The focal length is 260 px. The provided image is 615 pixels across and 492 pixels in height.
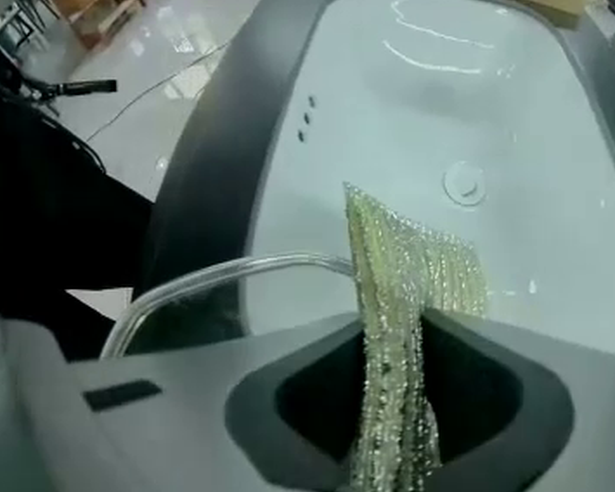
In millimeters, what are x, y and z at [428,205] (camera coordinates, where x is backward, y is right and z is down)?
(-297, 149, -48)

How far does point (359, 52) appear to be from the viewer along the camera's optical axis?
0.859 feet

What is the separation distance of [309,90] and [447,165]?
0.21m

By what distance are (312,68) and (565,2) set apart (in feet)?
1.23

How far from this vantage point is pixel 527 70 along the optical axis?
0.20 meters

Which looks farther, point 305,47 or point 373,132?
point 373,132

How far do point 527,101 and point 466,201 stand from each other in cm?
16.5

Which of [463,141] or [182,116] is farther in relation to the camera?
[182,116]

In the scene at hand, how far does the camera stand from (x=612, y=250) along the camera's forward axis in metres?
0.12

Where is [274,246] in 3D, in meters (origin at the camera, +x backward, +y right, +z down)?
(-0.184, -0.022, 0.001)

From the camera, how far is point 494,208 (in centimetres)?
26.8

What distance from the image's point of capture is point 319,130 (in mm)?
246

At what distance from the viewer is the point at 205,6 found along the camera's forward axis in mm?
1600

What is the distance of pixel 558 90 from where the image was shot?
163mm

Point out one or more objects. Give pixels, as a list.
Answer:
- glittery green-gold scrub cloth (402, 265)

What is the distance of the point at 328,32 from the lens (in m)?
0.23

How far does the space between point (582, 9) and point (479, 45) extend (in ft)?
0.63

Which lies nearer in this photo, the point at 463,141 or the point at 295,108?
the point at 295,108
